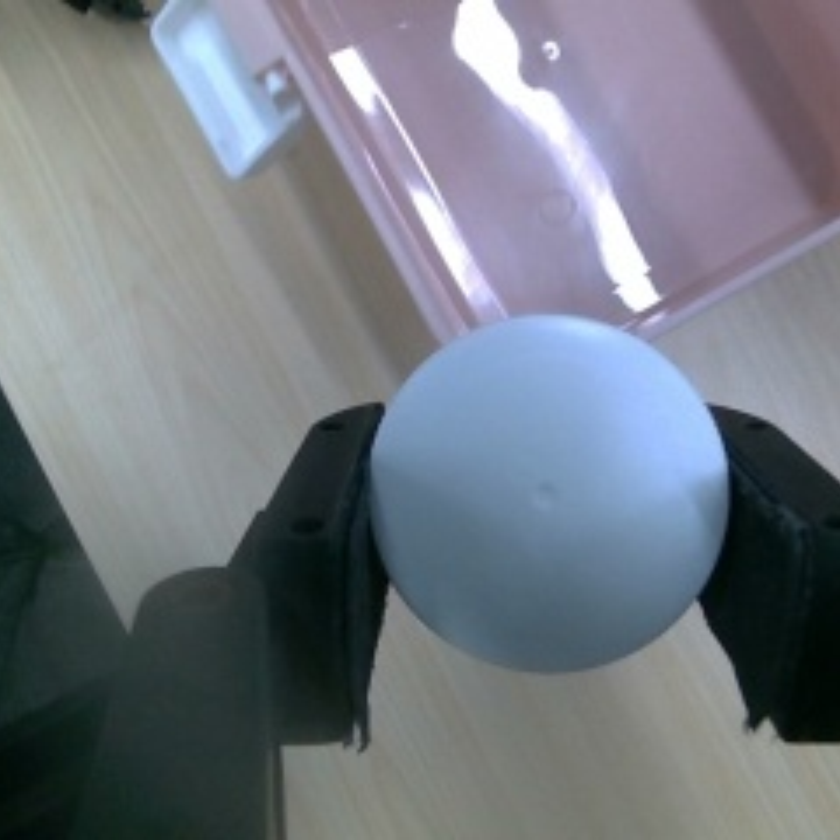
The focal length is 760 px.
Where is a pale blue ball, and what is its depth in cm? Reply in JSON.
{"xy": [551, 516], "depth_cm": 8.2}
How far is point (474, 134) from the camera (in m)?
0.29
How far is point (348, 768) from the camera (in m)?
0.30
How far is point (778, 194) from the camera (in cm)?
27.8
